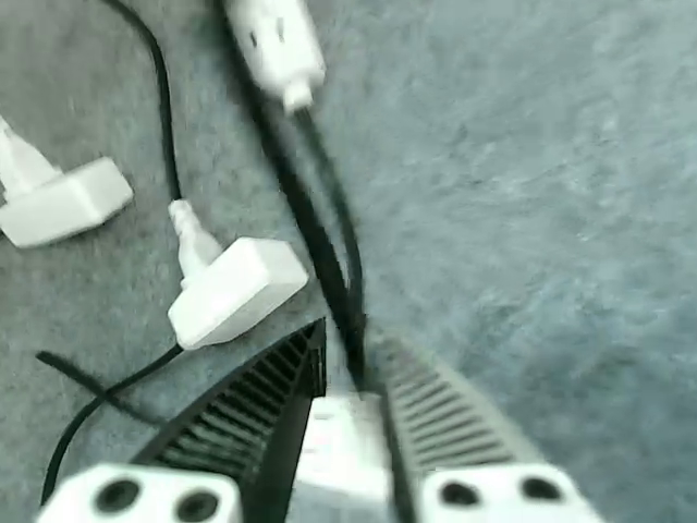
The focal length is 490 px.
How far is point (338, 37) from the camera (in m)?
0.170
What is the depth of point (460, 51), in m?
0.162
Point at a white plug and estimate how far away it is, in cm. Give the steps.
Pixel: (274, 29)
Edge pixels: (247, 62), (315, 37)
Apparent size = sqrt((315 - 247)**2 + (62 - 37)**2) = 72 px
Actual size ~ 2.5 cm
Depth = focal length * actual size / apparent size = 490 * 2.5 / 72 = 17.0 cm
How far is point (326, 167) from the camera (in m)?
0.177
